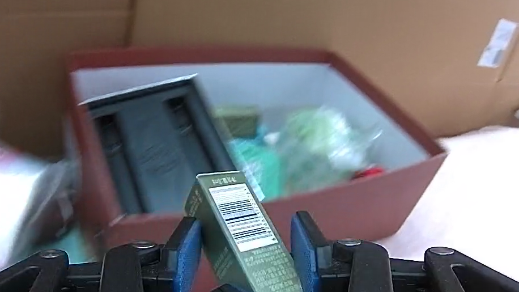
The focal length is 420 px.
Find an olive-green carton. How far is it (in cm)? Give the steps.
Position in the image: (245, 240)
Edges: (210, 263), (274, 227)
Span in the image = sqrt((274 - 210)**2 + (263 - 227)**2) = 73 px
Actual span ~ 2.6 cm
Distance = focal length * actual span / span in the image = 420 * 2.6 / 73 = 15.0 cm
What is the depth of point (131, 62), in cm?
35.4
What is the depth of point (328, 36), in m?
0.455
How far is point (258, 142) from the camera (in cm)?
37.5
